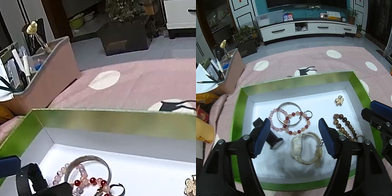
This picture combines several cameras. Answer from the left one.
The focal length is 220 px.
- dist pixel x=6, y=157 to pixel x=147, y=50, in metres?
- 1.649 meters.
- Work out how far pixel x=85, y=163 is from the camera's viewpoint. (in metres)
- 0.293 meters.
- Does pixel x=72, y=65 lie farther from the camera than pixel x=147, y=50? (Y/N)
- N.
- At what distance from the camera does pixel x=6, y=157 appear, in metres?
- 0.193 meters.
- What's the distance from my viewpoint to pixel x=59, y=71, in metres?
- 0.498 meters.
